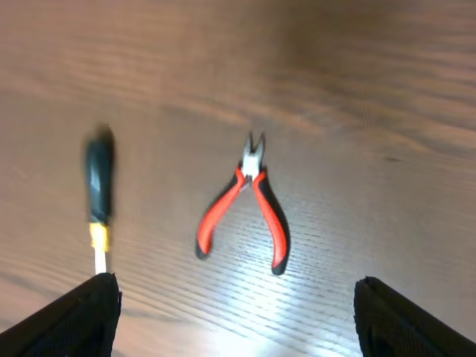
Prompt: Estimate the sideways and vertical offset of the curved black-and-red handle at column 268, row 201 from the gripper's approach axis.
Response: Right by 2.3 cm, down by 5.5 cm.

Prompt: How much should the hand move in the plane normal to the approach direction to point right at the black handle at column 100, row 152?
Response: Left by 11.6 cm, down by 2.7 cm.

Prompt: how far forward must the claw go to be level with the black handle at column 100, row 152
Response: 18.2 cm.

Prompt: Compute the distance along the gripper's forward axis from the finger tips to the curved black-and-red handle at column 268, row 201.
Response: 14.7 cm.

